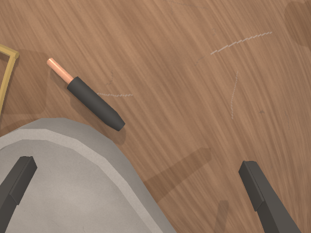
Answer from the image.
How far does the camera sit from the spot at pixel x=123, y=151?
10.6 cm
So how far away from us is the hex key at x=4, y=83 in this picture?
8.8 cm
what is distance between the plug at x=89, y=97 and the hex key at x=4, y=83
5.5 cm
